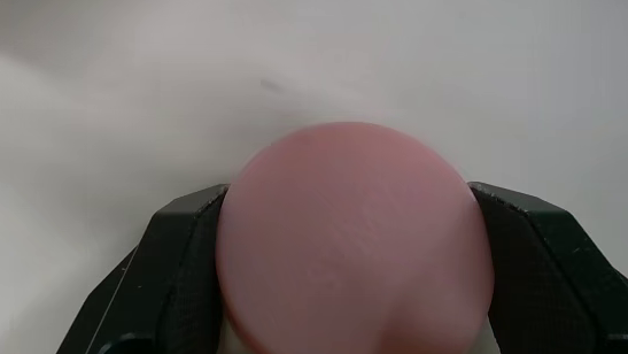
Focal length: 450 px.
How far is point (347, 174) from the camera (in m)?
0.09
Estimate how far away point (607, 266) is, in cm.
6.2
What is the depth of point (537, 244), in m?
0.07
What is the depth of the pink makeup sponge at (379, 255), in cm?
8.0
